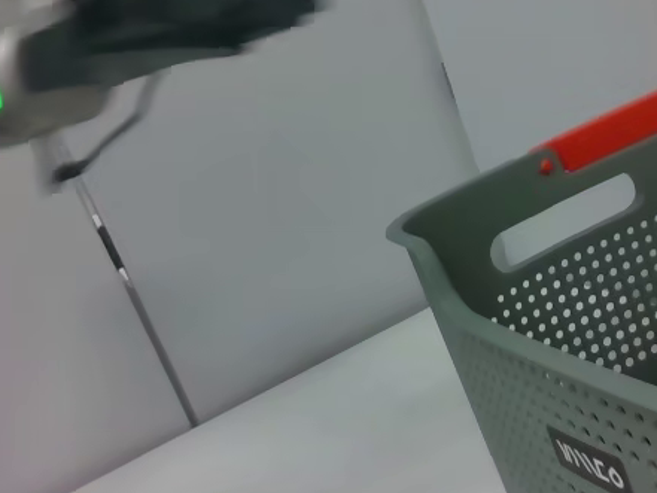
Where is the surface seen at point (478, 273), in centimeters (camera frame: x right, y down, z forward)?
(9.4, 1.7, 55.7)

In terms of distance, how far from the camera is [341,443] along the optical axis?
0.738 m

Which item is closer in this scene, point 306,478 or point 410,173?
point 306,478

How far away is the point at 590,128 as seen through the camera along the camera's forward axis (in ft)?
1.888

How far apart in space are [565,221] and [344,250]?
0.226 meters

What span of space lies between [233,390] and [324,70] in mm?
335

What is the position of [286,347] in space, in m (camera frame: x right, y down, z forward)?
(-0.043, 0.105, 0.932)

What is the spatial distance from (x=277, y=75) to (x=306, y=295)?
0.736 feet

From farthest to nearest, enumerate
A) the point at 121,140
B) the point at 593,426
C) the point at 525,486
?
the point at 121,140
the point at 525,486
the point at 593,426

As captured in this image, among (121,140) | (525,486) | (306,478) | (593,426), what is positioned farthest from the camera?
(121,140)

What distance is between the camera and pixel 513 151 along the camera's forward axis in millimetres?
874

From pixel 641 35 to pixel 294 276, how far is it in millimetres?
420

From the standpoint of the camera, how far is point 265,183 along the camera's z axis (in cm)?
89.7

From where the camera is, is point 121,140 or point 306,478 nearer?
point 306,478

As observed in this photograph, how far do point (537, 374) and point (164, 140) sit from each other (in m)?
0.546

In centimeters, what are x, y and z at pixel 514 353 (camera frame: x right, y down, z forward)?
(8.2, 4.8, 39.6)

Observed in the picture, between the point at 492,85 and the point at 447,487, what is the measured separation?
0.404 m

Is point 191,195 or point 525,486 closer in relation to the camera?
point 525,486

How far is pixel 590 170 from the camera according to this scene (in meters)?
0.576

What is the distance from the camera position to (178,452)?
0.852 metres

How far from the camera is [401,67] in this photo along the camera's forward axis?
3.008 ft

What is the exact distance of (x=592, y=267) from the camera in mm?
586

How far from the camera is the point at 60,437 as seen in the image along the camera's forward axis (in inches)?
34.79
